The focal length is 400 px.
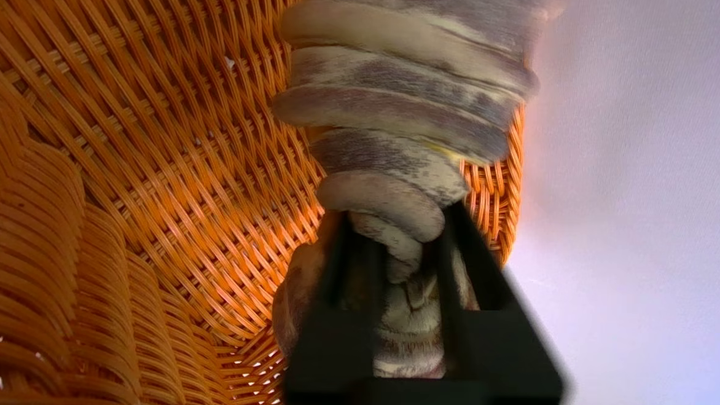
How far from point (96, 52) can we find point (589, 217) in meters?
0.238

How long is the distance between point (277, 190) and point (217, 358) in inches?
3.09

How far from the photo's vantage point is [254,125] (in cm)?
16.6

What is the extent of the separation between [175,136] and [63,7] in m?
0.048

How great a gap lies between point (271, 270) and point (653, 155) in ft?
0.625

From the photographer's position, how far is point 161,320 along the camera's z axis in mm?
136

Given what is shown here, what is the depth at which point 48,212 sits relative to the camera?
98mm

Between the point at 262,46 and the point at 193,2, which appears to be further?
the point at 262,46

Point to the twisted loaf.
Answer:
(410, 102)

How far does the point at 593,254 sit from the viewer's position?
0.237m

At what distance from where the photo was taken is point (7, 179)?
9.2 cm

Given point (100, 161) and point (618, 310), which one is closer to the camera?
point (100, 161)

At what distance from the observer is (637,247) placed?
21.8 cm

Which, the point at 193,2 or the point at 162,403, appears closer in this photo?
the point at 162,403

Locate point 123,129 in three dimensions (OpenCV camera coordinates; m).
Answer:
(-0.077, -0.024, 0.131)

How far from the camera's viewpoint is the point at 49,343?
7.5cm

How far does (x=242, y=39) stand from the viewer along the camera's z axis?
0.150 meters

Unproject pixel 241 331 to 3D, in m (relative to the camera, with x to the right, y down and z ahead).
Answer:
(-0.057, 0.062, 0.192)
